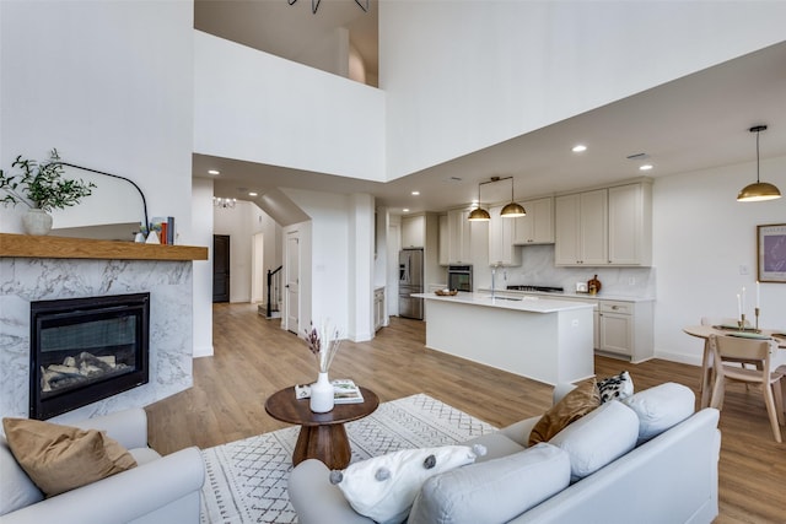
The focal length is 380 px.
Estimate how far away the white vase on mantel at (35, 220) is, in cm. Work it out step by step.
Endpoints: (22, 221), (52, 221)
Physical span ~ 23.1 cm
Apparent span = 52 - 22 = 30 px
Depth = focal length * physical span / apparent span = 380 * 23.1 / 30 = 292.6 cm
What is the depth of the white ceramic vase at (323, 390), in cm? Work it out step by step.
Endpoints: (322, 372), (321, 413)
Physical span ~ 25.6 cm
Apparent span = sqrt((322 - 321)**2 + (413 - 372)**2) = 41 px
Depth = focal length * physical span / apparent span = 380 * 25.6 / 41 = 237.3 cm
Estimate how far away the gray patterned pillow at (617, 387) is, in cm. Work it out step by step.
Endpoints: (598, 393), (633, 381)
Physical span ~ 18.6 cm
Apparent span = sqrt((633 - 598)**2 + (393 - 381)**2) = 37 px
Depth = focal length * physical span / apparent span = 380 * 18.6 / 37 = 191.0 cm
